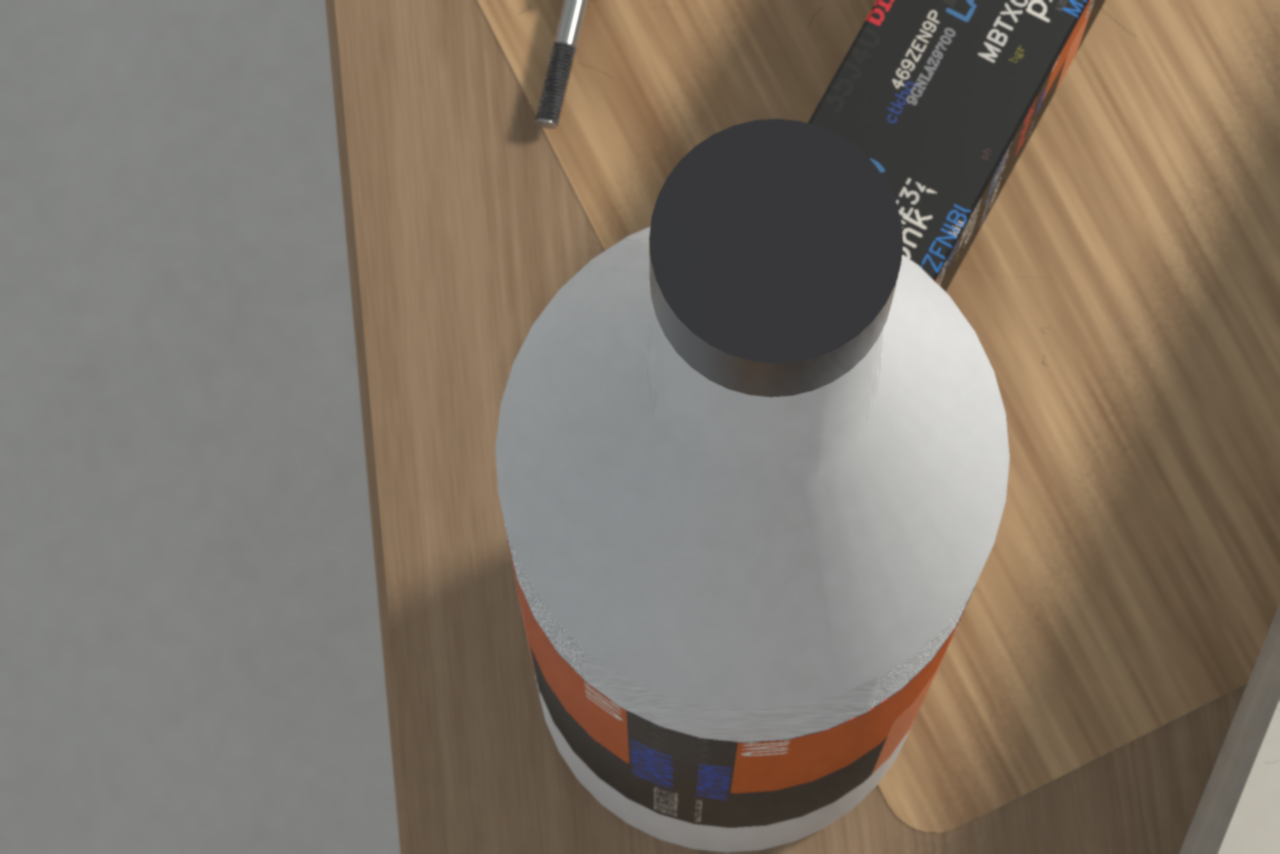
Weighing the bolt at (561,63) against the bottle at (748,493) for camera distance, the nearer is the bottle.
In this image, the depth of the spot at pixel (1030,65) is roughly 0.713 m.
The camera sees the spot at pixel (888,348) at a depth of 0.509 m.
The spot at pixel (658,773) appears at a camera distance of 0.634 m.
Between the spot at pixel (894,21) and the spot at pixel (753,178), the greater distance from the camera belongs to the spot at pixel (894,21).
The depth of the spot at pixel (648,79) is 0.762 m.
